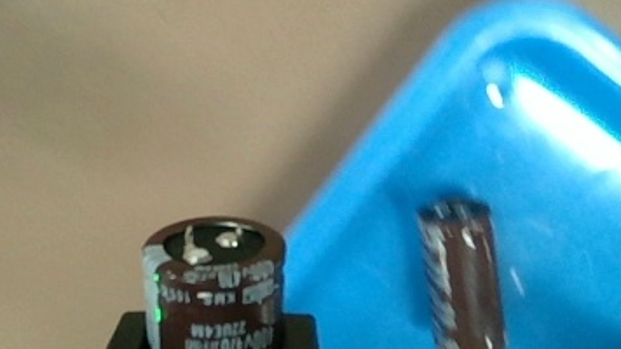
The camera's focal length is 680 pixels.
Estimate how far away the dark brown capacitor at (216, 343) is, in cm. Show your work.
Physical size ≈ 2.7 cm
Edges: (150, 343), (281, 343)
Size in the image = 281 - 150 = 131 px
Depth = focal length · physical size / size in the image = 680 · 2.7 / 131 = 14.0 cm
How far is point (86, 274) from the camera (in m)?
0.308
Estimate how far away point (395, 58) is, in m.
0.279
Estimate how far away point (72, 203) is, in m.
0.302
